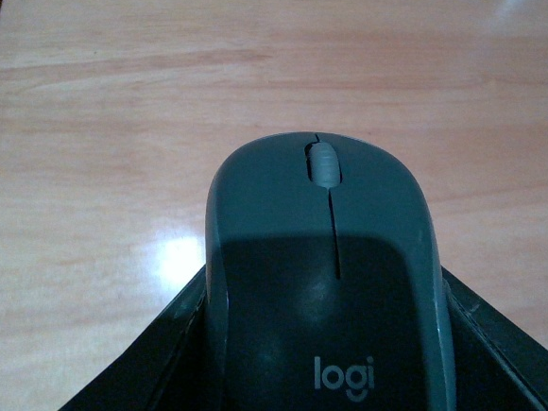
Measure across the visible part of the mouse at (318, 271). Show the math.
Physical span: about 5.1 cm
Endpoints: (206, 271), (440, 271)
Span in the image = 440 - 206 = 234 px
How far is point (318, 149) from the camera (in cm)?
9.6
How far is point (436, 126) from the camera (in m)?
0.200
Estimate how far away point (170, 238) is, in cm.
14.6
